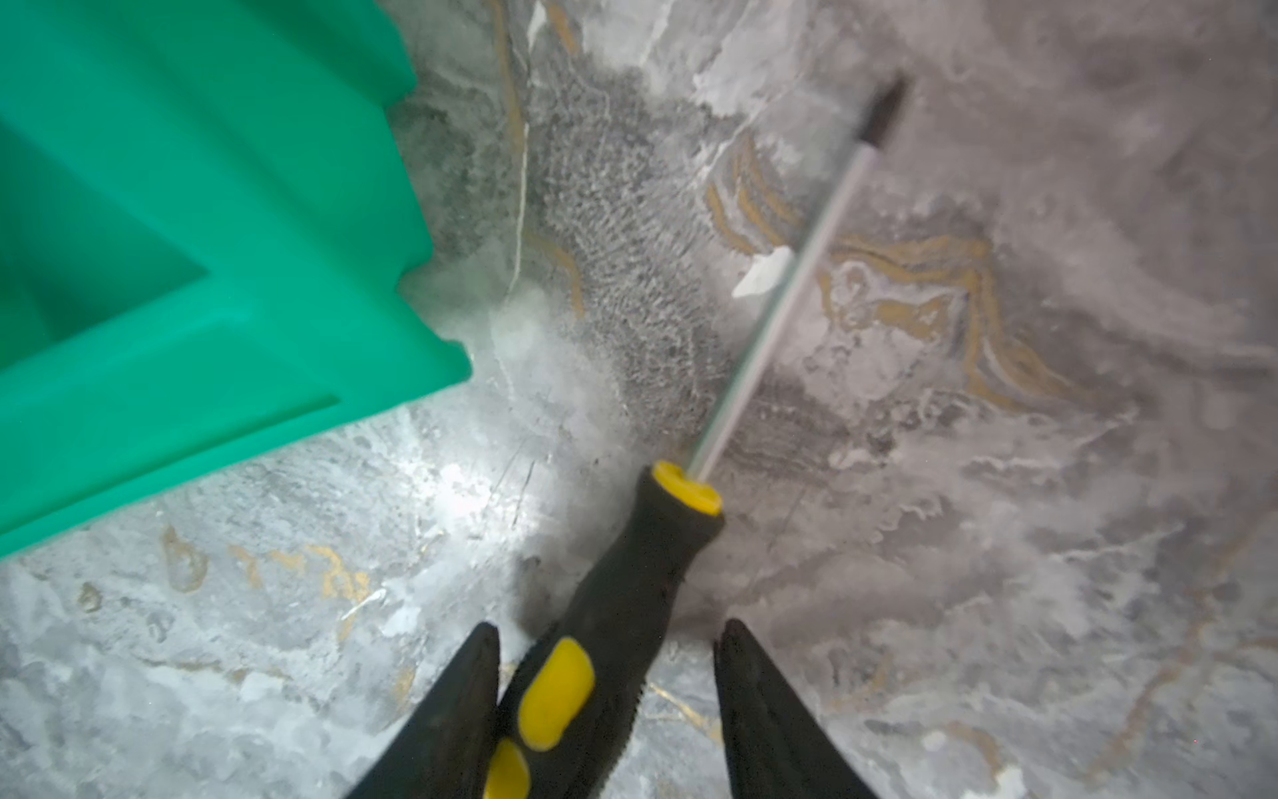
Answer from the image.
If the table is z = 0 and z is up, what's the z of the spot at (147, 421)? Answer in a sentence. It's 3.5 centimetres up.
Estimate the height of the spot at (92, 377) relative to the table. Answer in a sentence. Its height is 4.1 centimetres.
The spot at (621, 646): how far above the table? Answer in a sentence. It's 1.9 centimetres up.
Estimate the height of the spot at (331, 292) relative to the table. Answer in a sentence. Its height is 3.9 centimetres.
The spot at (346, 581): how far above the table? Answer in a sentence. Its height is 0.0 centimetres.
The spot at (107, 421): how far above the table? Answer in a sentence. It's 3.7 centimetres up.
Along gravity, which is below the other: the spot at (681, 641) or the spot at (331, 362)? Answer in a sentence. The spot at (681, 641) is lower.
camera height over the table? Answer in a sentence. The camera is at 8.9 centimetres.
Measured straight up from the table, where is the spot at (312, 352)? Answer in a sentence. It's 3.5 centimetres up.
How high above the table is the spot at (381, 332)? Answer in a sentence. It's 3.4 centimetres up.
